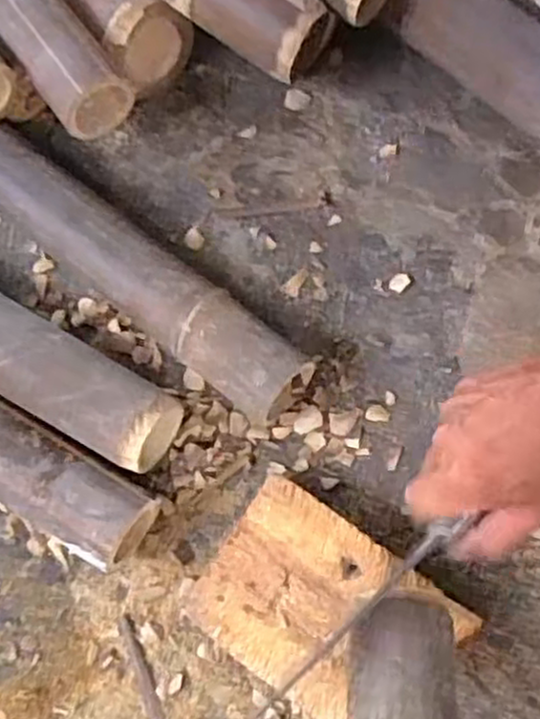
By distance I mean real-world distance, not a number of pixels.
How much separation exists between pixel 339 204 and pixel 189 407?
0.203 metres

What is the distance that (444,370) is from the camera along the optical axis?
0.569m

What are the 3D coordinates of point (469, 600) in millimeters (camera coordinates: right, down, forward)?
(140, 169, 515)

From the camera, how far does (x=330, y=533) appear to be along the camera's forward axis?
0.497 metres

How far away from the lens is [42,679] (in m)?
0.526

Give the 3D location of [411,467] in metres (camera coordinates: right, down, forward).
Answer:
(0.104, 0.080, 0.547)

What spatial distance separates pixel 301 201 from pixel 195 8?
6.30 inches

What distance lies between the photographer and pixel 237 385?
529 millimetres

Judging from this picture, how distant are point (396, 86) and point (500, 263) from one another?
180mm

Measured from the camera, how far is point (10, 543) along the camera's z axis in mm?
557

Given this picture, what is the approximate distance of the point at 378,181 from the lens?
623mm

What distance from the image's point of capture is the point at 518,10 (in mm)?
580

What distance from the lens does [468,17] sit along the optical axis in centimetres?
57.4

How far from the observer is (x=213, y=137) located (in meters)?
0.651

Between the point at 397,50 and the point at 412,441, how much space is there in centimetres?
33.4

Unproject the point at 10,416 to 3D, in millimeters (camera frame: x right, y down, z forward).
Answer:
(-179, 42, 534)
